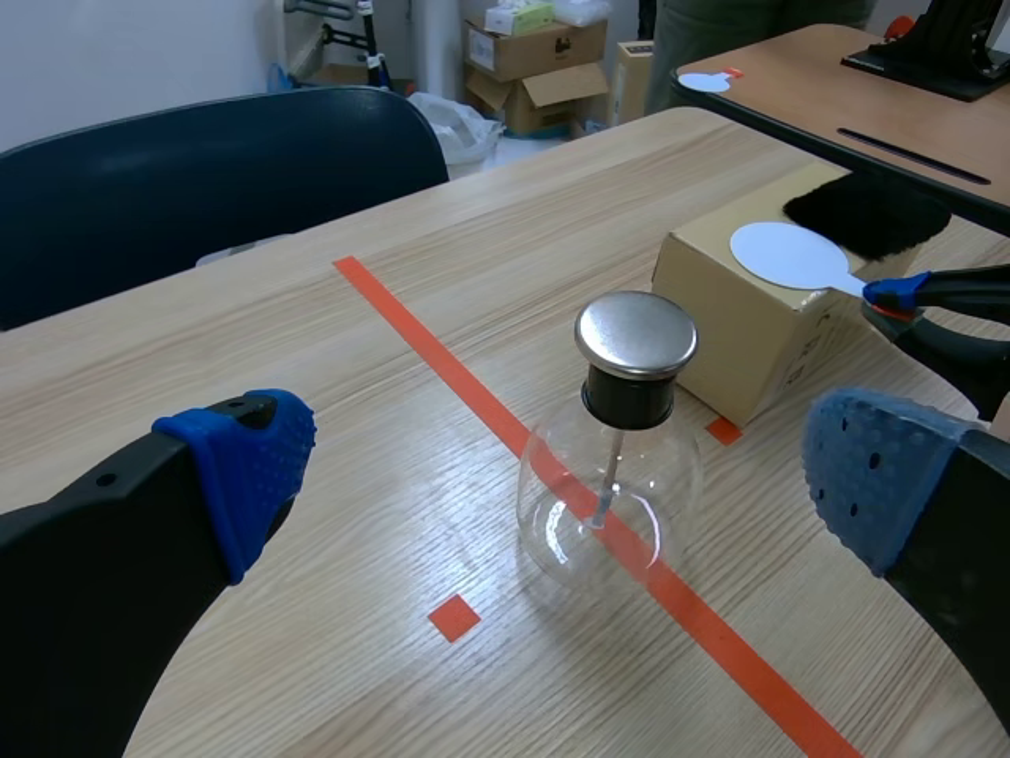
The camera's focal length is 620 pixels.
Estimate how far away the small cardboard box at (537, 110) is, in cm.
204.7
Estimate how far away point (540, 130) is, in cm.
223.4
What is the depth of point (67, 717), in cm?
6.6
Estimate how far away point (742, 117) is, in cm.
76.9
